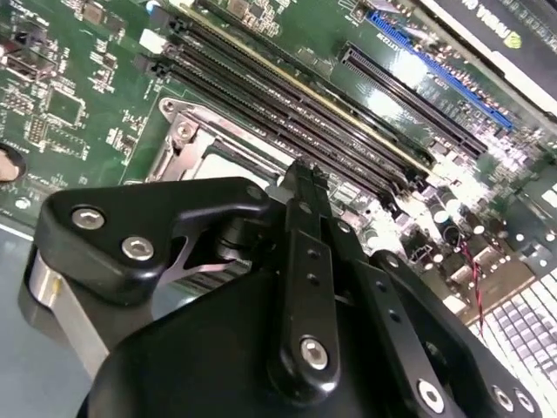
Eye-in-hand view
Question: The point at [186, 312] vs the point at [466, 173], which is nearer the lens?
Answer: The point at [186, 312].

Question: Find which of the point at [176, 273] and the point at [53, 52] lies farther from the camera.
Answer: The point at [53, 52].

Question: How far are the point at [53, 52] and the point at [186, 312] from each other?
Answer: 158 mm.

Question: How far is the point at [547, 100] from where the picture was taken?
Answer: 100 mm.

